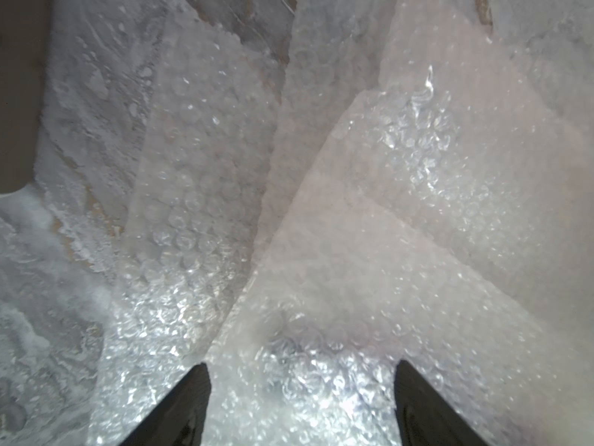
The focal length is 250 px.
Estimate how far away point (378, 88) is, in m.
0.14
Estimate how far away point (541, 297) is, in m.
0.21
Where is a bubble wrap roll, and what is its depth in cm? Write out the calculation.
Position in the image: (518, 195)
Endpoints: (451, 249), (550, 110)
Size in the image = √((550 - 451)² + (249 - 110)²) = 171 px
Physical size ≈ 11.7 cm
Distance = focal length · physical size / size in the image = 250 · 11.7 / 171 = 17.1 cm
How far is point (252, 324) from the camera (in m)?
0.15
